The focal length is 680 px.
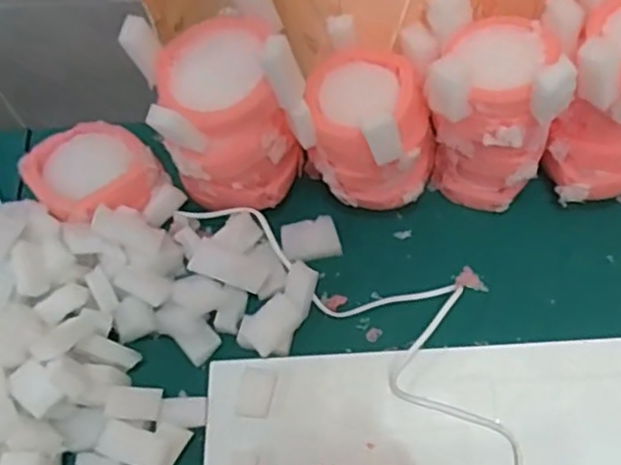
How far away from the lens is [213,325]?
24.45 inches

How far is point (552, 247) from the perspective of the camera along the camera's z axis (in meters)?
0.65

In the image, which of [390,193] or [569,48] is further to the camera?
[390,193]

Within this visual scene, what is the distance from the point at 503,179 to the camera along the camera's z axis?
615 millimetres

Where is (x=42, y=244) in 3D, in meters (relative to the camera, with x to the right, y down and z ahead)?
(-0.221, 0.011, 0.611)

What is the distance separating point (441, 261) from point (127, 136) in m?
0.33

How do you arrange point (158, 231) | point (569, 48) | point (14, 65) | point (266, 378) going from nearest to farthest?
point (569, 48)
point (266, 378)
point (158, 231)
point (14, 65)

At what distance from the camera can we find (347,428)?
1.873ft

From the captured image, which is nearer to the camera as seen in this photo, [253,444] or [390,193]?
[253,444]

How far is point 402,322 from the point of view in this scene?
62.6 cm

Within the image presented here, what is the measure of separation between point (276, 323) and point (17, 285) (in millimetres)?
208

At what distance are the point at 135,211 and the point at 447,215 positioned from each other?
11.62 inches

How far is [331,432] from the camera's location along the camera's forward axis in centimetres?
57.1

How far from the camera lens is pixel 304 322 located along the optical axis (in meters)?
0.63

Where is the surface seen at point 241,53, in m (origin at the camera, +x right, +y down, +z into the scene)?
(-0.052, -0.141, 0.558)

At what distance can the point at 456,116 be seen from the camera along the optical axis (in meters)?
0.54

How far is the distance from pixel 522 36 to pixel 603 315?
27.5 cm

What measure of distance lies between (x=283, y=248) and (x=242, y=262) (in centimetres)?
4.0

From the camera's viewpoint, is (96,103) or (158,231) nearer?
(158,231)

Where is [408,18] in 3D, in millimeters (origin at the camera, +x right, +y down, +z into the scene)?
(88, -190, 605)

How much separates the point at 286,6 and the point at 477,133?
228 mm

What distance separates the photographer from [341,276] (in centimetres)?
65.2

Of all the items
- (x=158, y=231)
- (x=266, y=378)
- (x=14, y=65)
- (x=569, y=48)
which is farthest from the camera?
(x=14, y=65)
